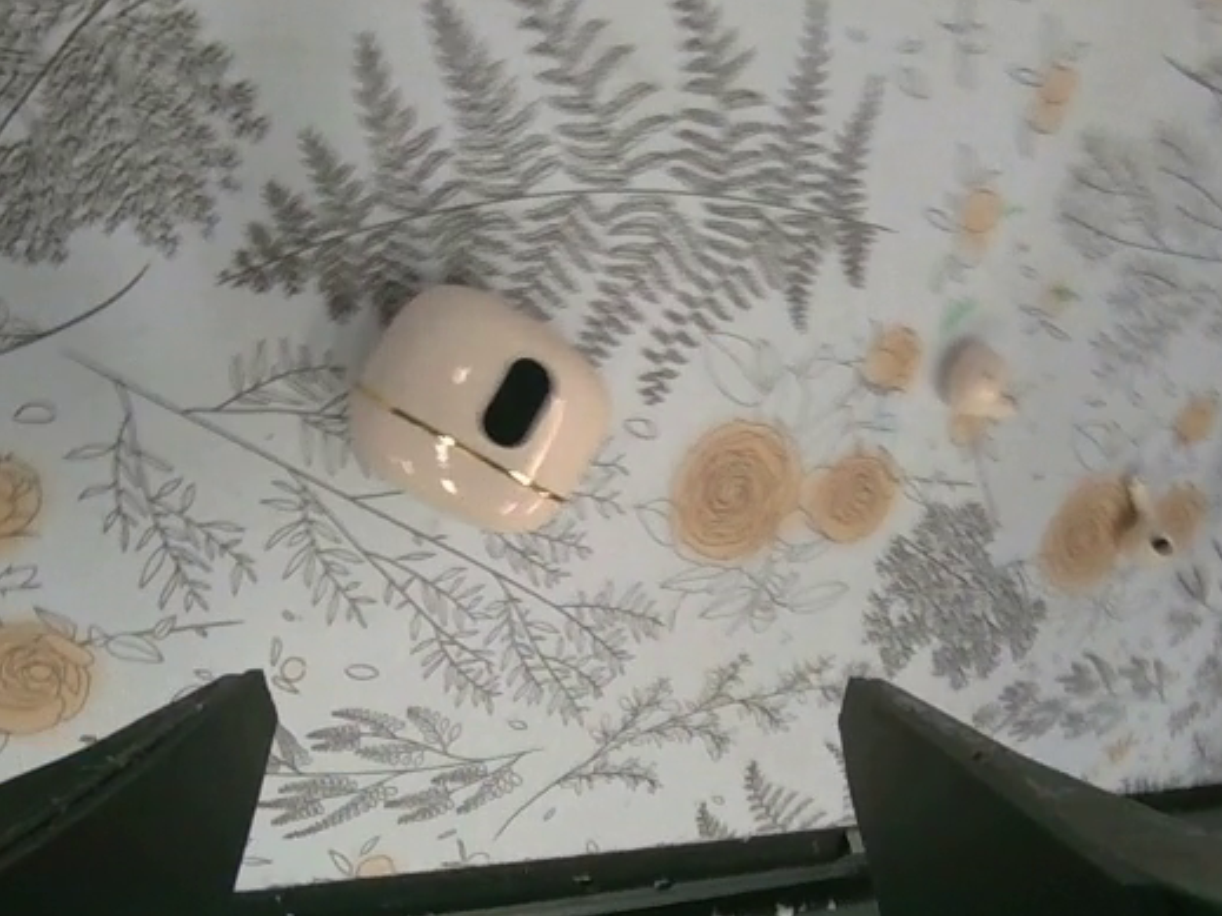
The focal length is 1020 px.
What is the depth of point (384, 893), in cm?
27.5
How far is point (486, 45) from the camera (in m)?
0.201
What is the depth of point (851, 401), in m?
0.275
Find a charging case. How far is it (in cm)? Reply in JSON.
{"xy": [481, 399], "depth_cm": 20.4}
